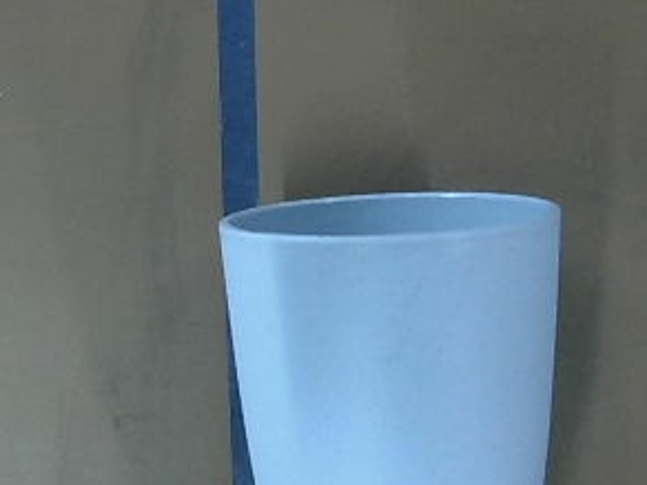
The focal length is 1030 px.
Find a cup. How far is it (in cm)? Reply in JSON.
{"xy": [388, 315], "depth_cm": 20.8}
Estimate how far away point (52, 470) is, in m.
0.285
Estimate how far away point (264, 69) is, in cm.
27.5
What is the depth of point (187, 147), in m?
0.277
